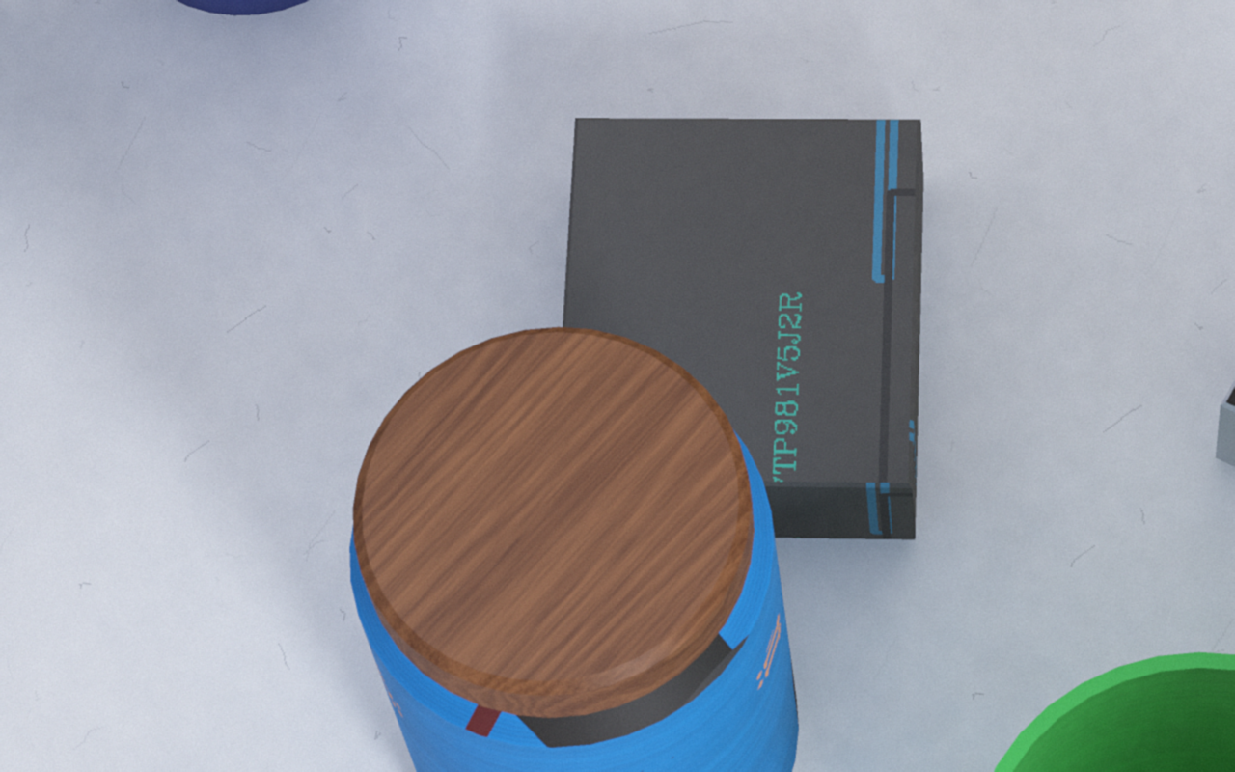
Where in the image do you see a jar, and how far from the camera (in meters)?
(572, 566), 0.786 meters

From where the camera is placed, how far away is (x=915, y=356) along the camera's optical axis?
2.954ft

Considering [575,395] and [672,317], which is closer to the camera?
[575,395]

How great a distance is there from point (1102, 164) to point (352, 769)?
0.672 feet

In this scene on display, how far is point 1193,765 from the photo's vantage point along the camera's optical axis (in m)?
0.851

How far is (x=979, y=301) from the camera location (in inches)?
36.80

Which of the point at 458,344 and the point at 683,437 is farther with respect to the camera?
the point at 458,344

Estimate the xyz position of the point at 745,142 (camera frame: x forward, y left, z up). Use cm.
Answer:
(92.3, -2.6, 5.1)

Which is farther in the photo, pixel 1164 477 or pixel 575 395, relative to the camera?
pixel 1164 477

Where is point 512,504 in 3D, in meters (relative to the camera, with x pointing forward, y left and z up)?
(0.792, 0.019, -0.021)

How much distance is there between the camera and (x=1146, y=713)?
822mm

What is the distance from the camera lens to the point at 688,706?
79.6 centimetres

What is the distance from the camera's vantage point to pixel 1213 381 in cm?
92.3

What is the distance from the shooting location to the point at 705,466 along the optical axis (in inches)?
31.16

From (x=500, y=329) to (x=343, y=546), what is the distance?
0.058 m

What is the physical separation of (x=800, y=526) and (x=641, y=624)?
5.28 inches

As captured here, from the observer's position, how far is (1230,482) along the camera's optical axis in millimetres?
913
